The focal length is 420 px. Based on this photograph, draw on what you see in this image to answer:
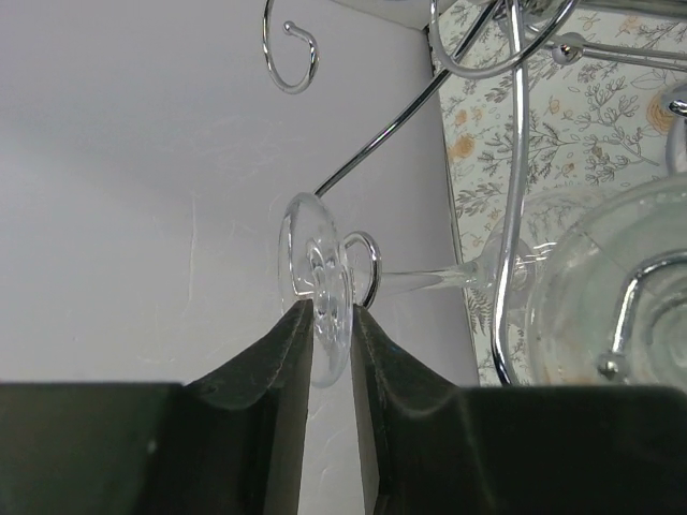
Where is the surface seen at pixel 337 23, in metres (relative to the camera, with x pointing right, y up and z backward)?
(0.003, 0.305, -0.535)

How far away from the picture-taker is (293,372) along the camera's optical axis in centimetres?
8.6

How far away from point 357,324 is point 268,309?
33.6 centimetres

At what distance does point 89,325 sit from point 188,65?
0.274 m

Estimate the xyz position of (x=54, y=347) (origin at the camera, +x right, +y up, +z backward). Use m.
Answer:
(-0.232, -0.071, -0.344)

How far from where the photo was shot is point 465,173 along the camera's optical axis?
1.749 feet

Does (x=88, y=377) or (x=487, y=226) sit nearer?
(x=88, y=377)

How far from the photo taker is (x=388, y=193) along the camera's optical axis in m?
0.545

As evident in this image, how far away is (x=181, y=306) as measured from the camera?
401mm

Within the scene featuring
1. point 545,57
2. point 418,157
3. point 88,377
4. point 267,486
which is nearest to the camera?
point 267,486

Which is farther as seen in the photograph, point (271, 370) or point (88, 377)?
point (88, 377)

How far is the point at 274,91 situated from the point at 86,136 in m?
0.203

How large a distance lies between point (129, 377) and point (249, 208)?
19.9cm

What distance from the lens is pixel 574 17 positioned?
1.349 feet

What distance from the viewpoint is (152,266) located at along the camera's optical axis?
393 millimetres

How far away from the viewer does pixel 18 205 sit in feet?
1.129

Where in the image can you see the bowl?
(600, 290)

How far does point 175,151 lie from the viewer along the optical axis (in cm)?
41.6
